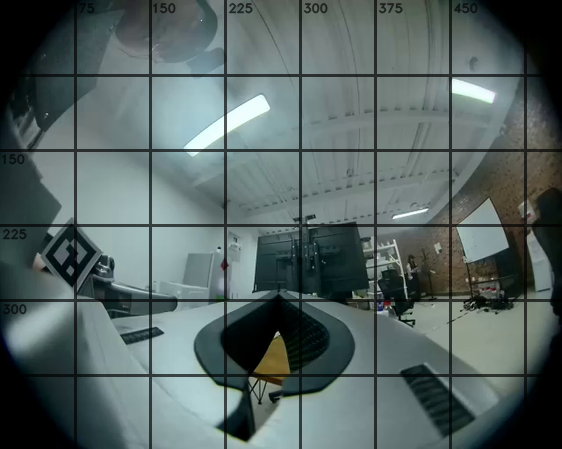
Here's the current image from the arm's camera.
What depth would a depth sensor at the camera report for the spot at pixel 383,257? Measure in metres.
3.66 meters

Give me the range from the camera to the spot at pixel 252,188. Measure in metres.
2.93 meters

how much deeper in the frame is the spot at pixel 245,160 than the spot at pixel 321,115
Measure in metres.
0.41 meters

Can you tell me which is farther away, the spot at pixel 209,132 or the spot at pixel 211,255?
the spot at pixel 211,255

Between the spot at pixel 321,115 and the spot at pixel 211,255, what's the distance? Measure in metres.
2.63 meters

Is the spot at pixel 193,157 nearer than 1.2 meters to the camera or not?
no

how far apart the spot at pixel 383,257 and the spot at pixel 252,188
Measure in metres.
4.53 meters

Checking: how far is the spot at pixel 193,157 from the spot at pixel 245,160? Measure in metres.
1.02 meters

